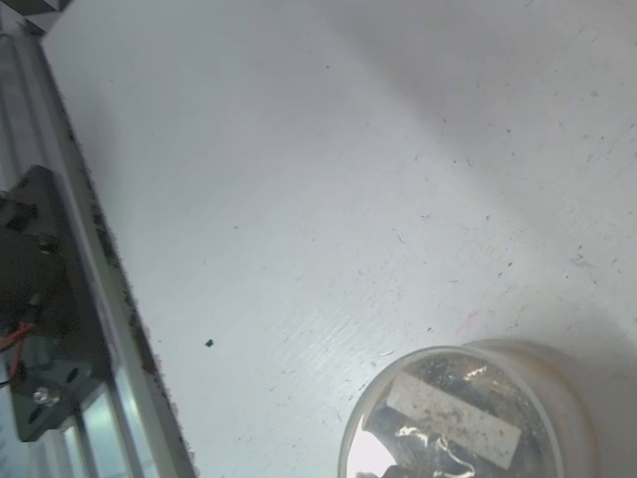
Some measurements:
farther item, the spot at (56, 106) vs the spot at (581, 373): the spot at (56, 106)
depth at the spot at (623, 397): 13.2 cm
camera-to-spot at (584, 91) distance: 17.5 cm
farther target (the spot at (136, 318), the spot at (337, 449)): the spot at (136, 318)
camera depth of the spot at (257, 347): 24.2 cm
